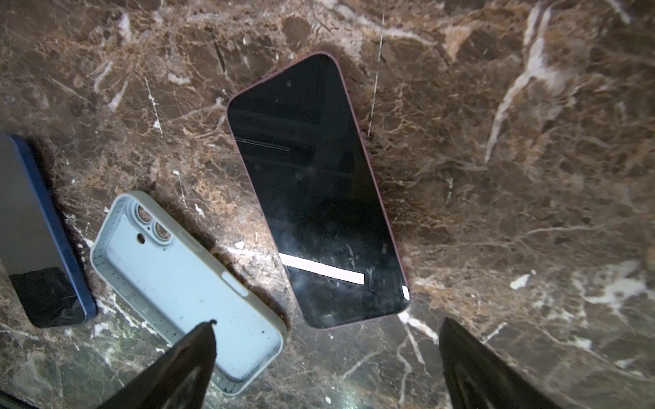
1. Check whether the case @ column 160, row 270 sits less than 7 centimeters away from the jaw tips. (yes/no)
no
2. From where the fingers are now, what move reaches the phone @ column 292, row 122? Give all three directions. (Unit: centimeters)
left 1.8 centimeters, then up 6.7 centimeters, then forward 7.3 centimeters
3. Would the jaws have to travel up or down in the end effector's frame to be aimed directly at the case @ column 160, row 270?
down
